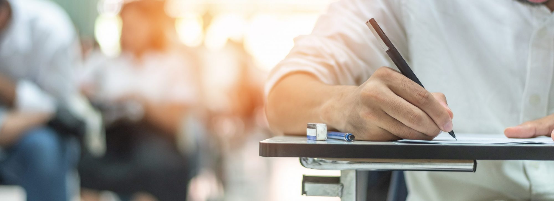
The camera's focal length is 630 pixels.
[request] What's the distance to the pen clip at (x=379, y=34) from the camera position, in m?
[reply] 0.58 metres
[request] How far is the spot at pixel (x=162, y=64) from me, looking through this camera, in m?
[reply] 2.36 metres
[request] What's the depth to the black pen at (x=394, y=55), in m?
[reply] 0.59 metres
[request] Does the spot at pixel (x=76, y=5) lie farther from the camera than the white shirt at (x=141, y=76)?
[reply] yep
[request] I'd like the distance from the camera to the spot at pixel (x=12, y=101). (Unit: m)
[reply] 1.48 metres
